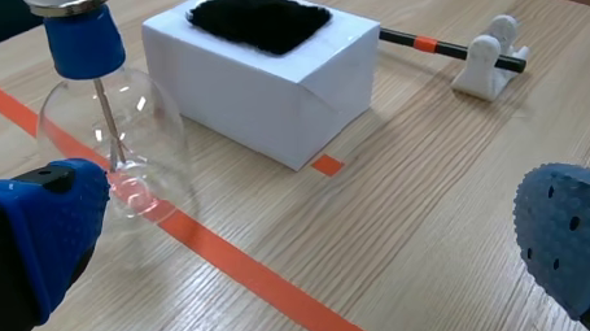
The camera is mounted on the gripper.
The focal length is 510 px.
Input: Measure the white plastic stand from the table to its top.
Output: roughly 6.0 centimetres
